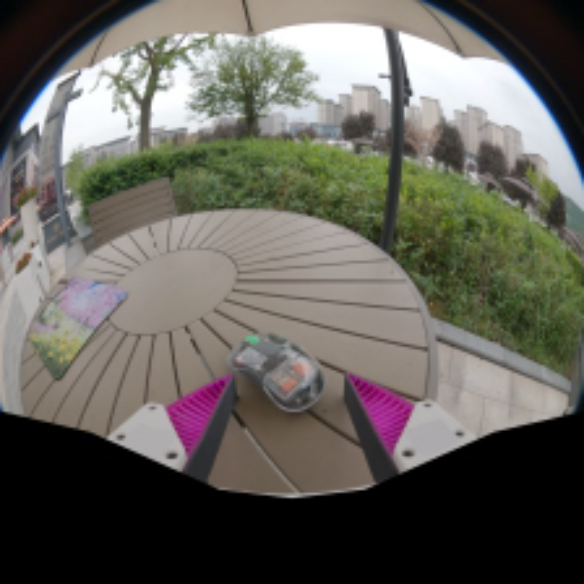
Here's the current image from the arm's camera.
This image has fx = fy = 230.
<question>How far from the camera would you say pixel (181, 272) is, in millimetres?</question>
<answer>~381 millimetres</answer>
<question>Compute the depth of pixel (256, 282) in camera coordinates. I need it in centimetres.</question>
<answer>~35.3 centimetres</answer>
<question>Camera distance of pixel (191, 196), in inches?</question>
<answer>~96.7 inches</answer>
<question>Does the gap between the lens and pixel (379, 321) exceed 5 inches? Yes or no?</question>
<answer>yes</answer>
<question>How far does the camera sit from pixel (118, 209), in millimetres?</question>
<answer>~845 millimetres</answer>
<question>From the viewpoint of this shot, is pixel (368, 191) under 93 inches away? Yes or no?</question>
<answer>yes</answer>
